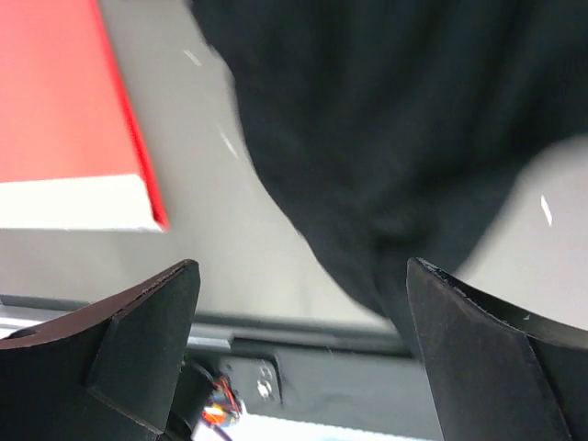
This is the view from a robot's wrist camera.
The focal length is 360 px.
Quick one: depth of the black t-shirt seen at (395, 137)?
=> The black t-shirt seen at (395, 137) sits about 21.7 cm away.
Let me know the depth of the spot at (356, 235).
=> Maybe 25.9 cm.
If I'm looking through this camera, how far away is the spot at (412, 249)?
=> I'd estimate 25.7 cm.
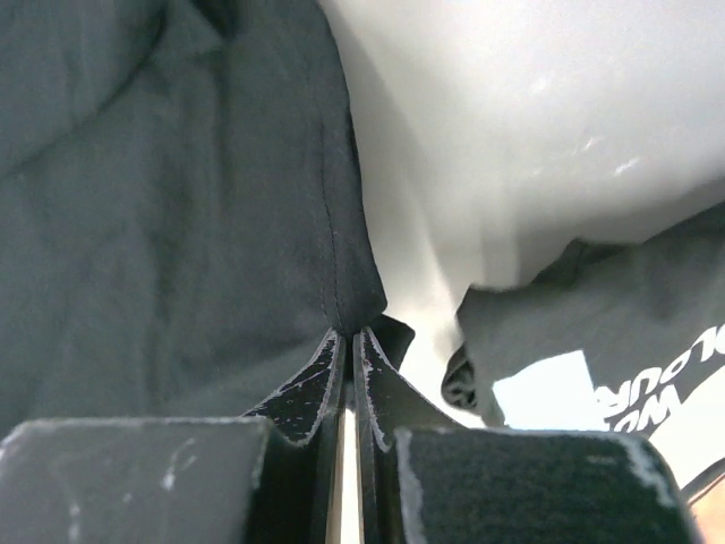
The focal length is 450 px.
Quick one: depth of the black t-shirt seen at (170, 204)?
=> The black t-shirt seen at (170, 204) sits about 20.3 cm away.
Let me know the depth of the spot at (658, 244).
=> Maybe 14.8 cm.
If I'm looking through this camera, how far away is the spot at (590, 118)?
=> I'd estimate 16.2 cm.
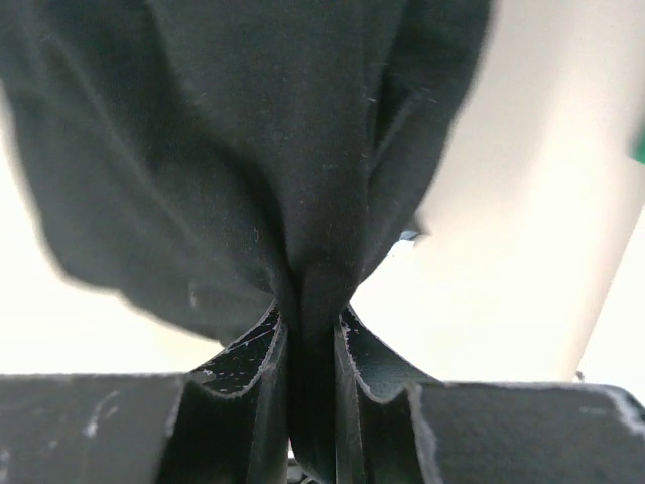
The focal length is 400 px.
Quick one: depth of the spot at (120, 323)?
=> The spot at (120, 323) sits about 33.4 cm away.
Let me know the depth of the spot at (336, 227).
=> Maybe 14.3 cm.
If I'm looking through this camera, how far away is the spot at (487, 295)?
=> I'd estimate 34.2 cm.
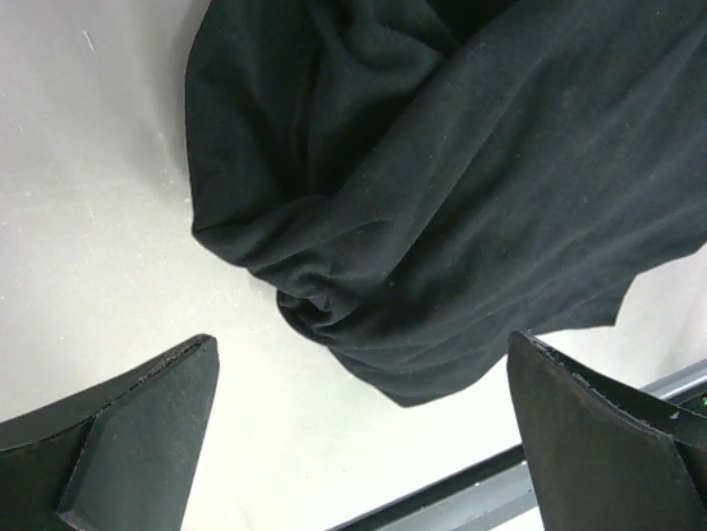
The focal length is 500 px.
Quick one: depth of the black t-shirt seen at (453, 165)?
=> The black t-shirt seen at (453, 165) sits about 16.4 cm away.
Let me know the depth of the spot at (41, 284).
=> Maybe 19.0 cm.
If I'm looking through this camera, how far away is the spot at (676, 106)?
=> I'd estimate 19.2 cm.
